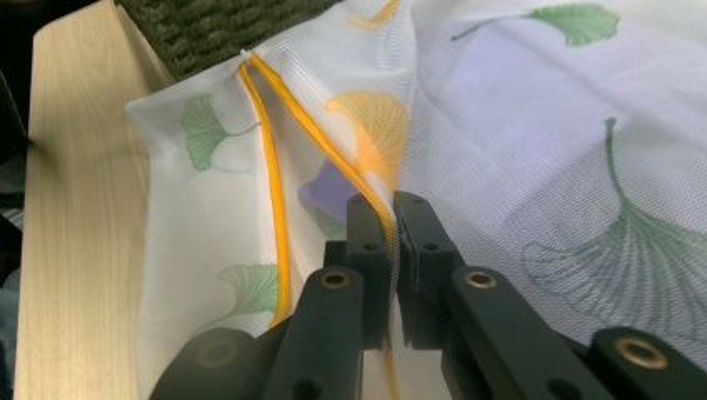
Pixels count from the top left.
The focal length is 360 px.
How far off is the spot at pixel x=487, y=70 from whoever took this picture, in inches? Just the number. 8.6
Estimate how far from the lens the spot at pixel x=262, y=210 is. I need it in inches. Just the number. 7.9
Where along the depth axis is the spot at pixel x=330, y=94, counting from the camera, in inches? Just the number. 5.6
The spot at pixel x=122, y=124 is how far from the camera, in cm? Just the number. 28.5
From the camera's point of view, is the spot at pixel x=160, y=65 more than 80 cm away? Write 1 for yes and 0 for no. 0
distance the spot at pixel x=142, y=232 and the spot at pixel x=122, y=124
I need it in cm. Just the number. 11.8
